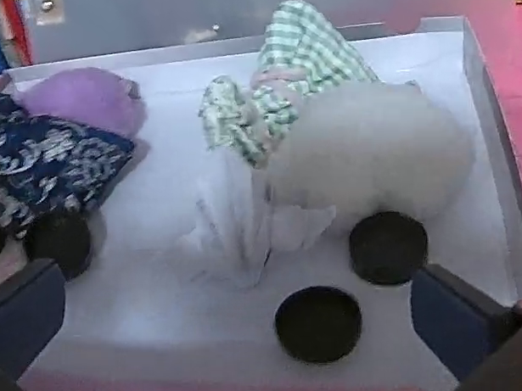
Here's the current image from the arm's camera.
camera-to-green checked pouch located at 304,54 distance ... 316 millimeters
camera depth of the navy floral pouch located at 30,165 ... 315 millimeters
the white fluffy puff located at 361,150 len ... 93 millimeters
